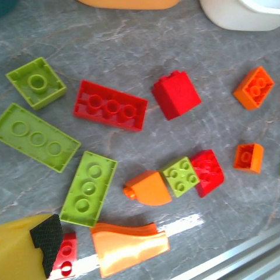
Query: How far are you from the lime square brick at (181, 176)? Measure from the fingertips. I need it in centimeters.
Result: 14.7 cm
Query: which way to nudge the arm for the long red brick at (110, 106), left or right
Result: Left
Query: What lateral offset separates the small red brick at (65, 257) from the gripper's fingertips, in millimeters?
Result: Left: 89 mm
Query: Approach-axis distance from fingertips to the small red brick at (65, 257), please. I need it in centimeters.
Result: 5.7 cm
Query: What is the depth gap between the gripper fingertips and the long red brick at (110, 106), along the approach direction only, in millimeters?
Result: 141 mm
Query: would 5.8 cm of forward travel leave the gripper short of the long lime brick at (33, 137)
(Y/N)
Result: Y
